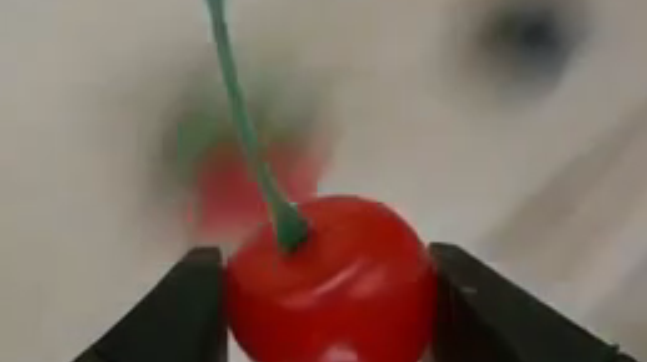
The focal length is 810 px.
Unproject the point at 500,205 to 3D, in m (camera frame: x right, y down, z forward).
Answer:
(0.051, 0.007, 0.244)

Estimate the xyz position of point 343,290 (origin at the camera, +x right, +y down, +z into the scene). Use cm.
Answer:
(0.2, 1.2, 8.9)

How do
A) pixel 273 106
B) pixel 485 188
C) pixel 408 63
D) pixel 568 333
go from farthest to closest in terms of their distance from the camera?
pixel 485 188 > pixel 408 63 > pixel 273 106 > pixel 568 333

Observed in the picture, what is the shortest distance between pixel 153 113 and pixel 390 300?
107 millimetres

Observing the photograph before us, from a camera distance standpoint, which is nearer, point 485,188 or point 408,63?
point 408,63

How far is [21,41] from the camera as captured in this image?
0.16 meters

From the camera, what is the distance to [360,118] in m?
0.21

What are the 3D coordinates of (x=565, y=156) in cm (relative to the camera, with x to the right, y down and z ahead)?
(7.2, -0.8, 25.6)

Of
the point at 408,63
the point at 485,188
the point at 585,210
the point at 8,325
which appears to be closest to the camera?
the point at 8,325

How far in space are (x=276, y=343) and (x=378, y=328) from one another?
1.1 centimetres

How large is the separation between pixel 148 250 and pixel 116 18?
0.05 metres

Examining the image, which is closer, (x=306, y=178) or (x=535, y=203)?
(x=306, y=178)

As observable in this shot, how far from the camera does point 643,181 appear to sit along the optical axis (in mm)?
276

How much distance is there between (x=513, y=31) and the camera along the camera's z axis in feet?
0.78

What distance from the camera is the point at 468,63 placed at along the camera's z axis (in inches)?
9.07

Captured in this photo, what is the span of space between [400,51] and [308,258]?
0.440ft

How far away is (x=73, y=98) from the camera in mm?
172

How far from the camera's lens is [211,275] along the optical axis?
0.09 metres

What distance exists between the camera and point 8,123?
0.17 metres

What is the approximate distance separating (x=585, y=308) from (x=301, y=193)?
11.5cm

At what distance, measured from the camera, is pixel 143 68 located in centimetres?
17.9

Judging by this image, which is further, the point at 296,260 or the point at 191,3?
the point at 191,3
